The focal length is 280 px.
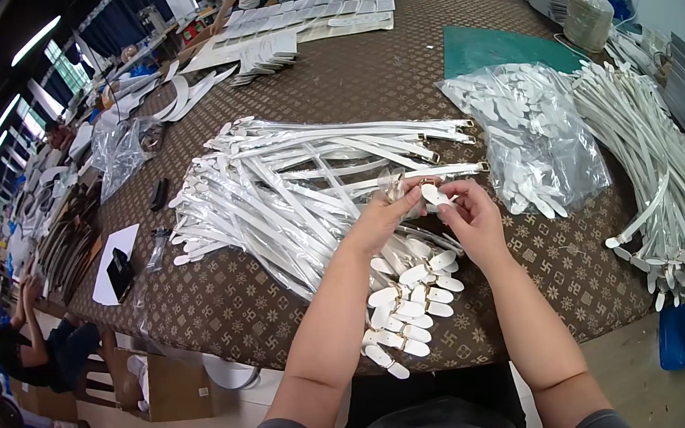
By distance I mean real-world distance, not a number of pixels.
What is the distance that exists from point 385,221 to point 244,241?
274mm

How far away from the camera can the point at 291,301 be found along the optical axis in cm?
44.4

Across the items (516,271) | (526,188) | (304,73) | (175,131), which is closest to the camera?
(516,271)

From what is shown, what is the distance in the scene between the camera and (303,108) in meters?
0.705

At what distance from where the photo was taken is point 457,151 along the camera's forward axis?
516 mm

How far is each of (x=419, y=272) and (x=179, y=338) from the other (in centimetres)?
46.8

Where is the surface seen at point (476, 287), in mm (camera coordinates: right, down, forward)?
(202, 110, 377)

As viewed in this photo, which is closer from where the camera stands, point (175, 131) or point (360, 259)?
point (360, 259)

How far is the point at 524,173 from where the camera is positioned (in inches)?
16.85

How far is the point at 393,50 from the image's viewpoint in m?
0.796

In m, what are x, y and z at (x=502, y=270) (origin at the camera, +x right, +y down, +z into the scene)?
(0.197, 0.069, 0.300)

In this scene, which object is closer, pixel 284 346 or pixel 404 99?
pixel 284 346

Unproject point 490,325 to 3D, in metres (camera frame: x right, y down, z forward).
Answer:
(0.216, 0.163, 0.344)

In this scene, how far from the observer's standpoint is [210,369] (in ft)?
3.692

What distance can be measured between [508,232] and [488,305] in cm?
13.3

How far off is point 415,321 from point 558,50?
102.2cm

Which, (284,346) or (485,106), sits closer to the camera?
(284,346)

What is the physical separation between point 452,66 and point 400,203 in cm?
57.5

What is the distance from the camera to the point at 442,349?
346mm

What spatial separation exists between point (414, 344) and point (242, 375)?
41.44 inches

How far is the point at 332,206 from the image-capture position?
0.496 metres

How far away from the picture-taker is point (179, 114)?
0.974m

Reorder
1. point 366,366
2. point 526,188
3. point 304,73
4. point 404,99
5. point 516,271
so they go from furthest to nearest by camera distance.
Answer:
point 304,73 > point 404,99 > point 526,188 > point 366,366 > point 516,271
